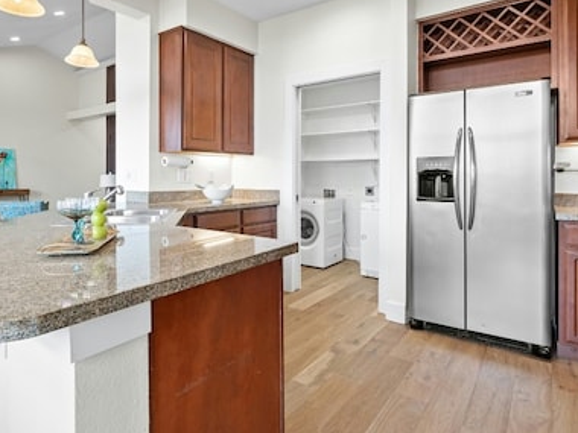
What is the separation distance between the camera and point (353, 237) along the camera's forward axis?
5153 mm

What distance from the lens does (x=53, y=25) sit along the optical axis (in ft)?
18.2

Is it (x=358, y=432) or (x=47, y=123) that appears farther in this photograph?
(x=47, y=123)

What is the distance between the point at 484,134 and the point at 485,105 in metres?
0.19

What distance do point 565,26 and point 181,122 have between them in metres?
2.91

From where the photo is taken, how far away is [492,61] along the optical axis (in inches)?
127

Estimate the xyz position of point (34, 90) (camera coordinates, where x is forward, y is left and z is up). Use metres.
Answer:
(7.19, 5.17, 2.56)

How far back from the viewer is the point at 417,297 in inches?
121

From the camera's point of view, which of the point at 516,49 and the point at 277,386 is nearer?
the point at 277,386

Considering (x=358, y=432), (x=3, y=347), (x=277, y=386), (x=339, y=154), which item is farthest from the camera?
(x=339, y=154)

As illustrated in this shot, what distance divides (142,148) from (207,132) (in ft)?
2.01

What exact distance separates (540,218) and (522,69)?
1.31 metres

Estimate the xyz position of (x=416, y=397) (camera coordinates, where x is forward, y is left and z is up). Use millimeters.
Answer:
(2208, -644, -925)

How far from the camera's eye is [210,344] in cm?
117

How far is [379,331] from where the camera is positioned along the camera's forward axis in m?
3.04

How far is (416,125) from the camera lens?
9.68 feet

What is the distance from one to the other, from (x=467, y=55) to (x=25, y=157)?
7.91m

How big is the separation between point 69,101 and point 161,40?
18.7 ft

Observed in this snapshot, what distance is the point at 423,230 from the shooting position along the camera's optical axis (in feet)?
9.87

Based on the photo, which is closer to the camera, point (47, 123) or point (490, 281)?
point (490, 281)

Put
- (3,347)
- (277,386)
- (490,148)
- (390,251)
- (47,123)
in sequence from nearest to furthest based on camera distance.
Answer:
(3,347) < (277,386) < (490,148) < (390,251) < (47,123)

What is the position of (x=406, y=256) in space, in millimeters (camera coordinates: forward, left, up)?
(3134, -885, -281)

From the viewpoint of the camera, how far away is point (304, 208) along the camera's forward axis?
4733mm
